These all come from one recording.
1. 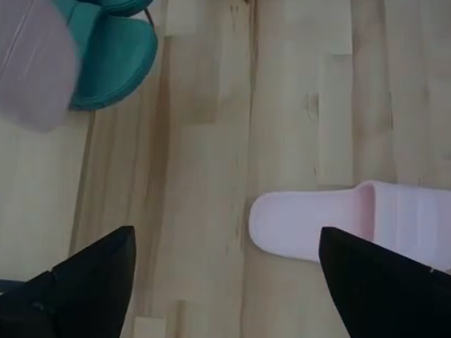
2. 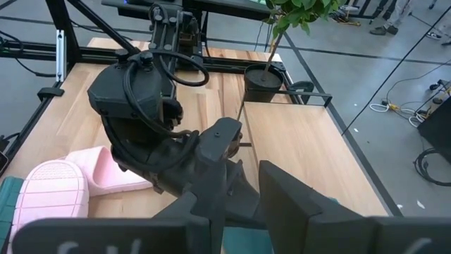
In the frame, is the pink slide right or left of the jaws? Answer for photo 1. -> right
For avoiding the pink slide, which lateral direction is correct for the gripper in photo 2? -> right
